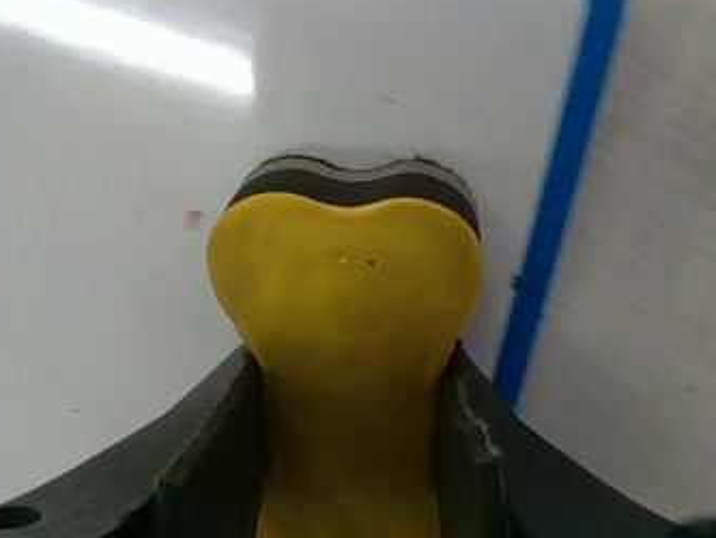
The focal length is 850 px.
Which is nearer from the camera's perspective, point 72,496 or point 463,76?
point 72,496

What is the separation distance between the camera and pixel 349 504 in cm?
14.6

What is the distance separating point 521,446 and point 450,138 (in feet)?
0.28

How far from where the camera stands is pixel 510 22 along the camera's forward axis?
16.3 cm

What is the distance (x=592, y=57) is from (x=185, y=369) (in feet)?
0.38

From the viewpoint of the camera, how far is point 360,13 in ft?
0.57

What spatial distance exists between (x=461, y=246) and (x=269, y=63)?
0.07 m

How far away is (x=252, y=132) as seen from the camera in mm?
186

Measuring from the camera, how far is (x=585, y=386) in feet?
0.54

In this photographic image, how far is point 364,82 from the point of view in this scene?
0.17 m

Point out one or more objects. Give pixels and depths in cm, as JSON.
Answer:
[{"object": "yellow eraser", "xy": [340, 328], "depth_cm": 13.1}]

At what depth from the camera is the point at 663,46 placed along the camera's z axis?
15.1cm

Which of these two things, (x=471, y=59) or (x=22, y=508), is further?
(x=471, y=59)

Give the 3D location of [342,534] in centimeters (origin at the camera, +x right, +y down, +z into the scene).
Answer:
(-0.3, 4.7, 14.9)

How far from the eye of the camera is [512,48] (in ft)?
0.54

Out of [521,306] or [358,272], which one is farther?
[521,306]

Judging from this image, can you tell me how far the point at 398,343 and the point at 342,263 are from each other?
1.5 cm

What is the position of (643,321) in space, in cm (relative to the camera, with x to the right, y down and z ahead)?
(5.4, 1.0, 15.8)
